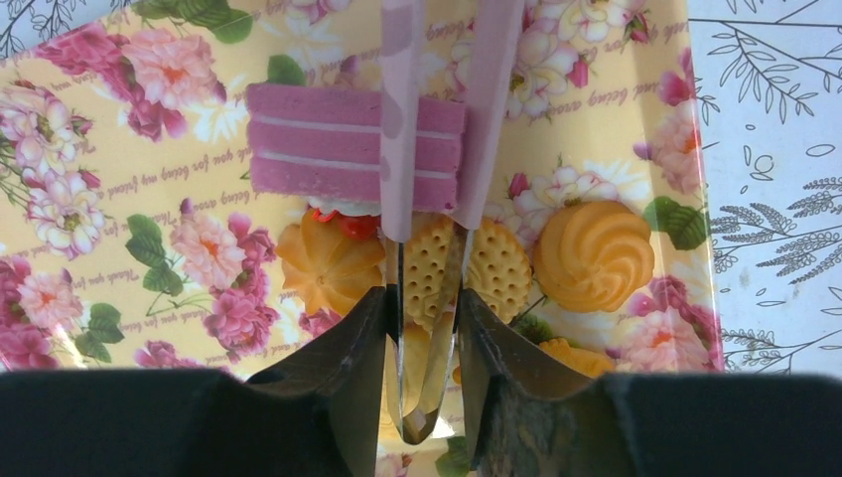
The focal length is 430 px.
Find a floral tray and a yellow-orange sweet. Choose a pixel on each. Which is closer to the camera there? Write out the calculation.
Floral tray: at (141, 267), depth ≈ 18.0 cm
Yellow-orange sweet: at (595, 253), depth ≈ 14.3 cm
Compare the depths: 14.3 < 18.0
Closer to the camera: yellow-orange sweet
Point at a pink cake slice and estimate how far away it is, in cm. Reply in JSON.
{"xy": [314, 124], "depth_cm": 11.6}
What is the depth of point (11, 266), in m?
0.189
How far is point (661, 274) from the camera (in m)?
0.156
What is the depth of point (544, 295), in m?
0.164
